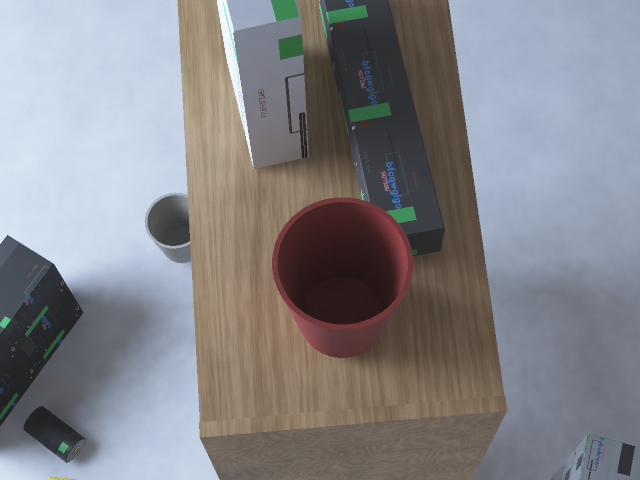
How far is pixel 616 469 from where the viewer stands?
1170mm

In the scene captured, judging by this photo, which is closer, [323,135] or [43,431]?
[323,135]

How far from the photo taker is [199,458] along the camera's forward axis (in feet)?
4.617

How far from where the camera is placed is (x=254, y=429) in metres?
0.772

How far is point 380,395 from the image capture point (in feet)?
2.557

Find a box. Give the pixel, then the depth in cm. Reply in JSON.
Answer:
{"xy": [267, 76], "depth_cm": 72.4}

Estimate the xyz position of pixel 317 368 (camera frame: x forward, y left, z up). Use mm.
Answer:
(786, 2, -79)

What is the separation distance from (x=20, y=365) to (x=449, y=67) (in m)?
0.709

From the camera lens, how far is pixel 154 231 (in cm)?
145.5

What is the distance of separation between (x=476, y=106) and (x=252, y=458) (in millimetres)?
814

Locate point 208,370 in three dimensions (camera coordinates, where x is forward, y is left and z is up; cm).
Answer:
(78.7, 6.8, -8.0)

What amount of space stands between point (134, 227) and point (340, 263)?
757mm

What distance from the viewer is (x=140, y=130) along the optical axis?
1553 mm

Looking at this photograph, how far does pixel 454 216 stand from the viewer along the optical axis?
821 mm

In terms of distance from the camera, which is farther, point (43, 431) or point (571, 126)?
point (571, 126)

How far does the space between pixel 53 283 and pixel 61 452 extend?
18.8 centimetres

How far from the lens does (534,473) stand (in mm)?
1396

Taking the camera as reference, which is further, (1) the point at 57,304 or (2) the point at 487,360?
(1) the point at 57,304

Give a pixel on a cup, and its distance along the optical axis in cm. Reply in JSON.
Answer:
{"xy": [170, 226], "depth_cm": 149.3}
